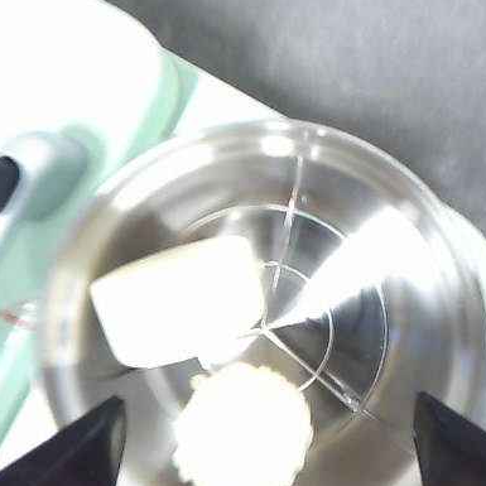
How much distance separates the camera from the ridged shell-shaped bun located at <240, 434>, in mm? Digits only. 217
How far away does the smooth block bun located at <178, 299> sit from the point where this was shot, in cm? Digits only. 19.7
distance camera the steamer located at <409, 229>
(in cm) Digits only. 18.8
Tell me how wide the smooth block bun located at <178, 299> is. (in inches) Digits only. 1.5
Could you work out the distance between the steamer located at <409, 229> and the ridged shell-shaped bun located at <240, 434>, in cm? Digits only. 10.0
